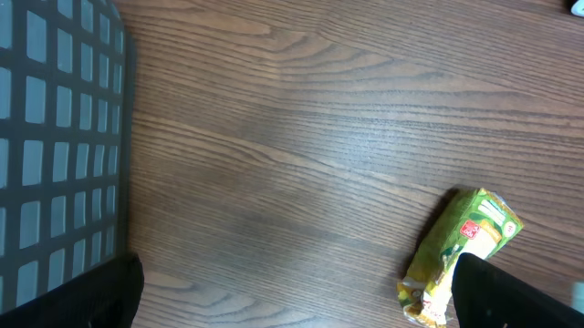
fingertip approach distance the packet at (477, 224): 144 millimeters
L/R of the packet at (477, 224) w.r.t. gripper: right
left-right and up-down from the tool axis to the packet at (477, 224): 166 millimeters right, 92 millimeters down
